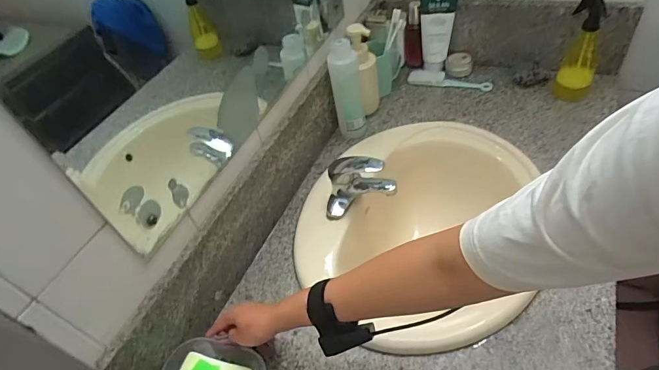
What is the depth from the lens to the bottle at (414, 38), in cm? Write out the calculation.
Edges: (410, 1), (414, 68)
Actual size across the line of sight ≈ 16.4 cm
Size in pixels = √((414 − 410)² + (68 − 1)²) = 67 px
Focal length ≈ 410 px
Depth = focal length × actual size / size in pixels = 410 × 16.4 / 67 = 100.4 cm
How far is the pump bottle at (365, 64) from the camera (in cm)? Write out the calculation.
Edges: (354, 22), (374, 113)
Actual size across the line of sight ≈ 20.2 cm
Size in pixels = √((374 − 354)² + (113 − 22)²) = 93 px
Depth = focal length × actual size / size in pixels = 410 × 20.2 / 93 = 89.1 cm
